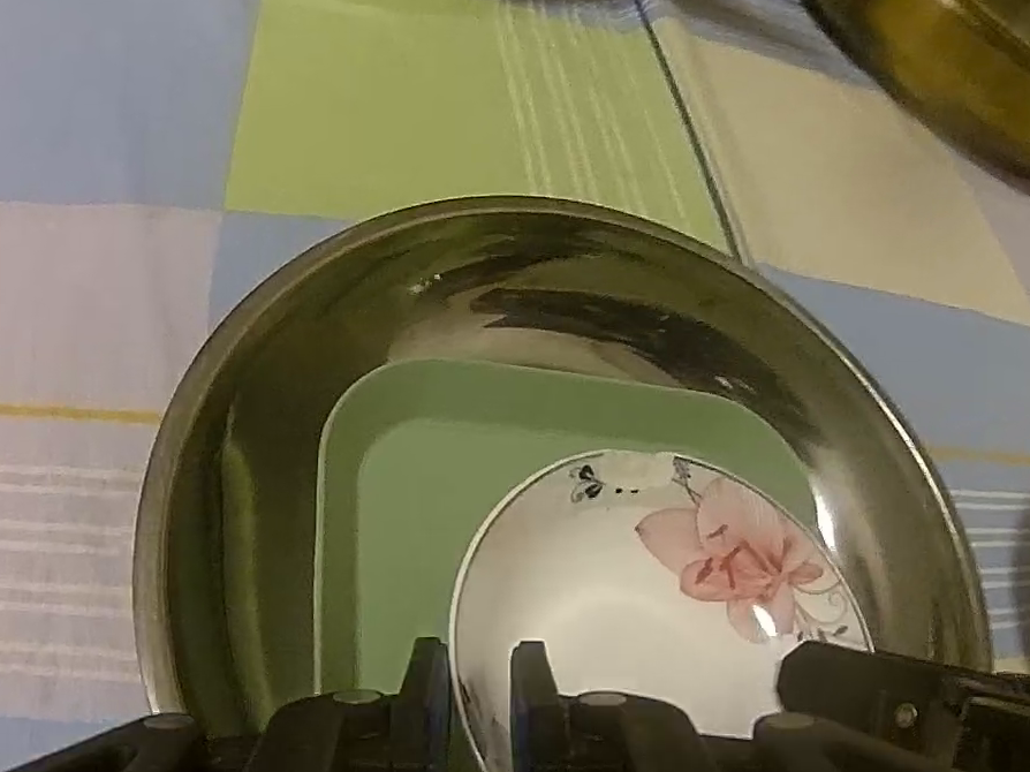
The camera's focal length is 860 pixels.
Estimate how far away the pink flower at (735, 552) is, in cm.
21.0
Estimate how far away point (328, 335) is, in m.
0.199
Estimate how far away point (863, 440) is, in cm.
23.4
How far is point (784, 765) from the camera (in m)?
0.085
